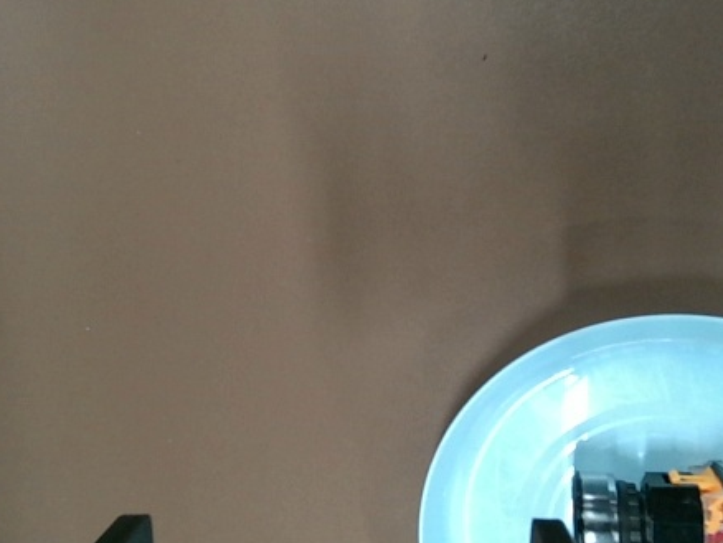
[request] Find the depth of the light blue plate @ (507, 453). Measure in centimeters. Round it.
[reply] 25 cm
